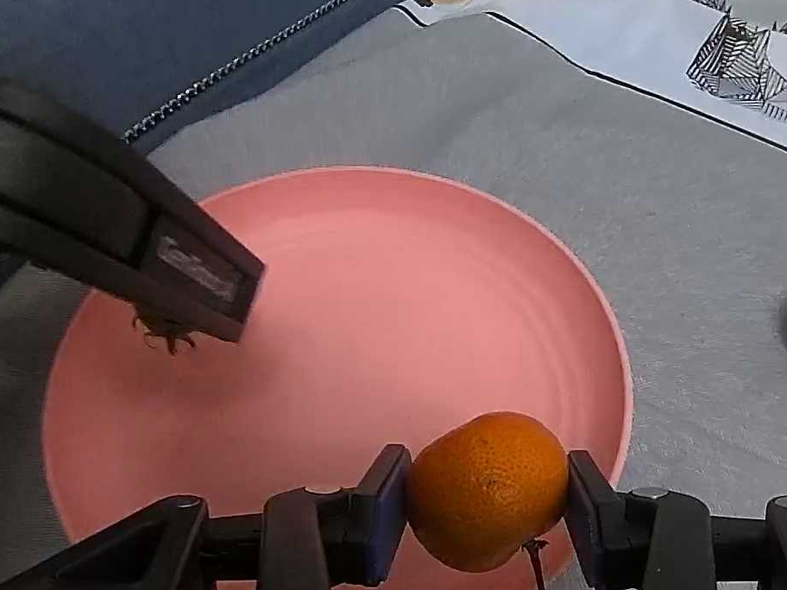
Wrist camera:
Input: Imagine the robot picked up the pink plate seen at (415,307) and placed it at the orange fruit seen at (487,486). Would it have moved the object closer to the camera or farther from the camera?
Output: closer
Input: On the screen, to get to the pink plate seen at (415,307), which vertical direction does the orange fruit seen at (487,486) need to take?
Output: up
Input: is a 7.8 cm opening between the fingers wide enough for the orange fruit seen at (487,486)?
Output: yep
